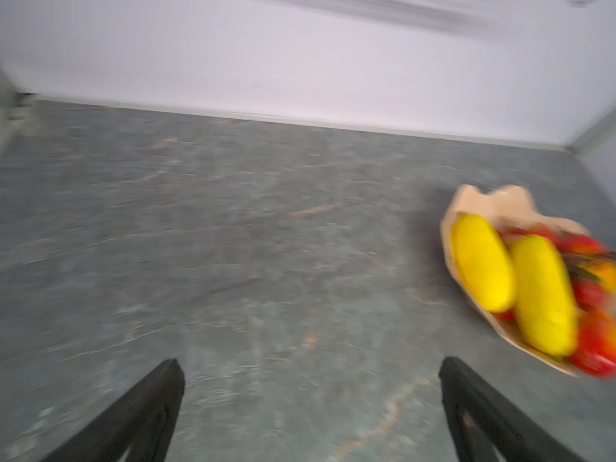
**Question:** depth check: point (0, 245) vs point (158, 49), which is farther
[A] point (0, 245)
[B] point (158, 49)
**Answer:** B

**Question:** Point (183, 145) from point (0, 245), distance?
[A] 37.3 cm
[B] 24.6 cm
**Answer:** B

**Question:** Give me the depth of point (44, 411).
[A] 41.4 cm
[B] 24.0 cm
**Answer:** B

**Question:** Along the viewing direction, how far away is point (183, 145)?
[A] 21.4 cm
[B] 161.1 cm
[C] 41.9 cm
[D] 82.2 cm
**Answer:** C

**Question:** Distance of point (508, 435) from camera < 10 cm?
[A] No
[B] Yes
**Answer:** B

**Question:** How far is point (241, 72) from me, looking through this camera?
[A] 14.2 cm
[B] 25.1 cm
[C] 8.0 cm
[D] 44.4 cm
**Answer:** D

